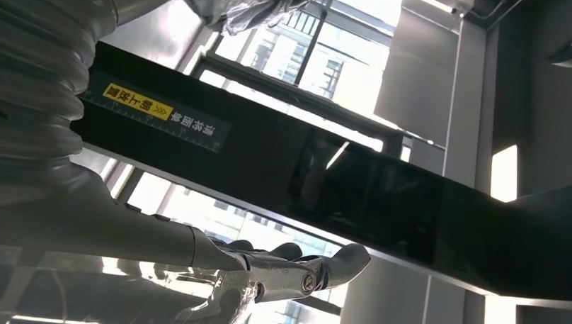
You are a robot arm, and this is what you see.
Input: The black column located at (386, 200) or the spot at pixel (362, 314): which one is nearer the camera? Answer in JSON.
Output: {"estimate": "black column located at (386, 200)"}
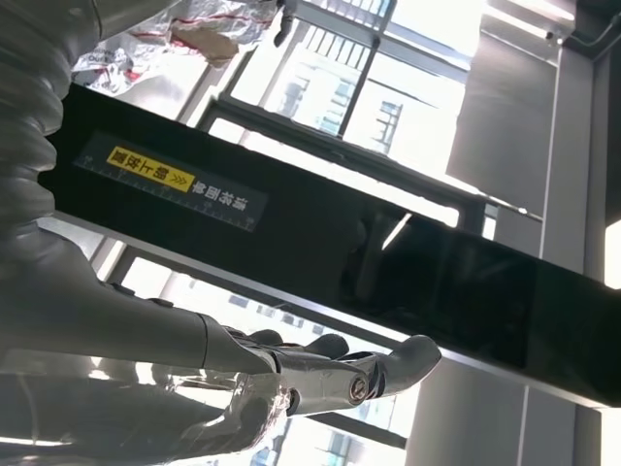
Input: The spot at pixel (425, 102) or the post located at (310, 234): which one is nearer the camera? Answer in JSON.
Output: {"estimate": "post located at (310, 234)"}
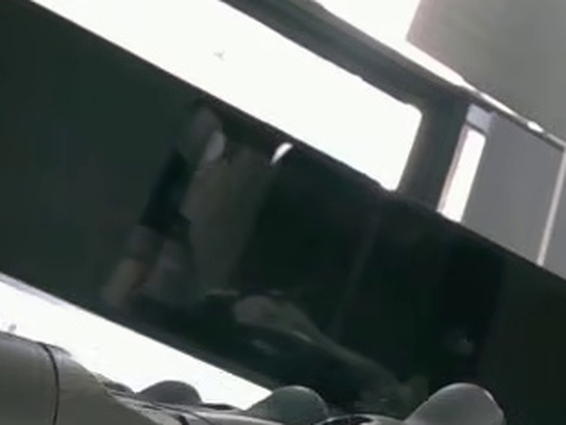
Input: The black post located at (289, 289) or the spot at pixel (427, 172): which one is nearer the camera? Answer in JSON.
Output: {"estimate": "black post located at (289, 289)"}
